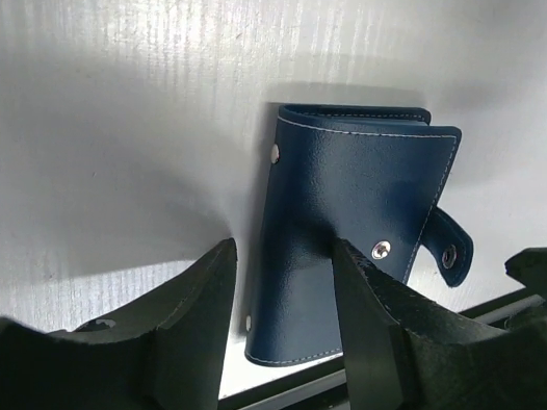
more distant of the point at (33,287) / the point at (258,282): the point at (258,282)
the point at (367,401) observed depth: 89 mm
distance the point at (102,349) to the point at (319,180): 99 mm
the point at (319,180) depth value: 137 mm
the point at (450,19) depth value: 151 mm
